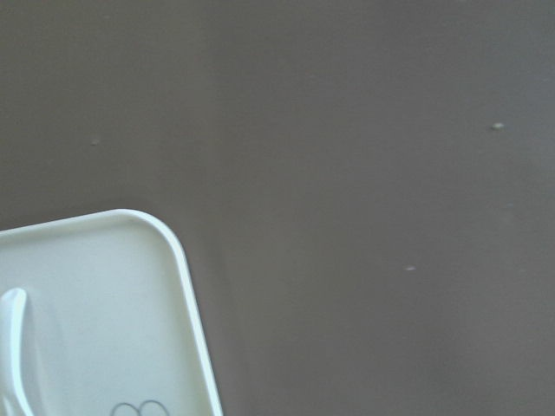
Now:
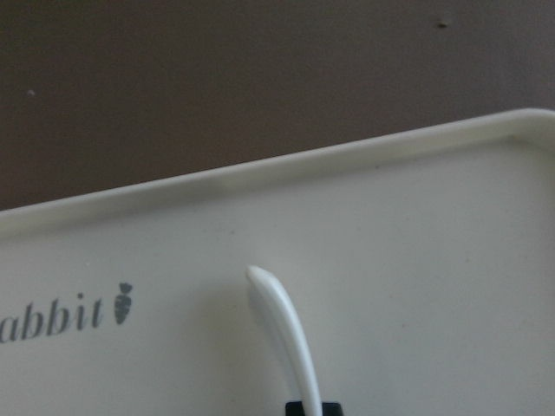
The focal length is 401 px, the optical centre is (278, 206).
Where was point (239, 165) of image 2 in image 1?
out of view
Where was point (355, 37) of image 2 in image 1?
[27, 154]
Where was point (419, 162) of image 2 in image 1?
[63, 234]
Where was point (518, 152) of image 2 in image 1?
[117, 231]
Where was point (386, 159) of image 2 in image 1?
[45, 232]
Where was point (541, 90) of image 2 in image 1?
[131, 192]
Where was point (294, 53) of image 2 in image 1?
out of view
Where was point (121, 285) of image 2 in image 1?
out of view
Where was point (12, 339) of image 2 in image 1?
out of view
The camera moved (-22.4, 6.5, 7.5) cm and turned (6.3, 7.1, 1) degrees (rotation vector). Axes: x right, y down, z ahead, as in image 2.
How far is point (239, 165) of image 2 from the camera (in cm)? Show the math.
Same point in image 1: out of view, so can't triangulate
Depth ≈ 16.2 cm
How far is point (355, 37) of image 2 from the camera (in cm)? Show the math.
Same point in image 1: (27, 154)
Lens distortion: small
Without the rotation = (27, 154) rotated by (-6.3, -7.1, -1) degrees = (-47, 201)
Shift in x = -47 - 355 = -402 px
Pixels from centre = -47 - 278 = -325 px
Depth = (focal length * move right - pixels from centre * move ahead) / shift = (401 * (-22.4) - (-325) * 7.5) / (-402) = (-8982.4 - (-2437.5)) / (-402) = -6544.9 / (-402) = 16.3 cm
